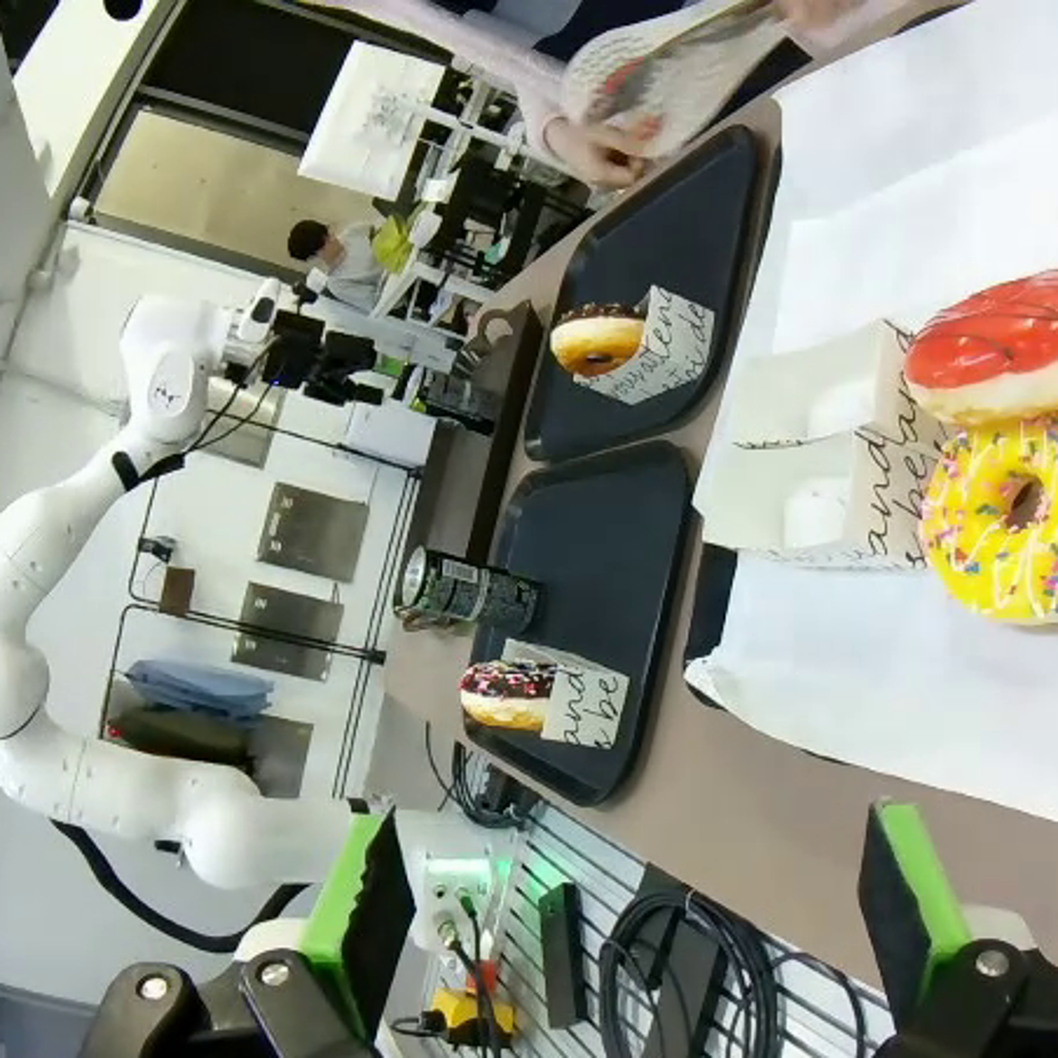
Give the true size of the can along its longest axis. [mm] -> About 117 mm.
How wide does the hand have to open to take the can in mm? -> Around 52 mm across.
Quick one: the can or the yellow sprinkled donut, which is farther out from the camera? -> Looks like the can.
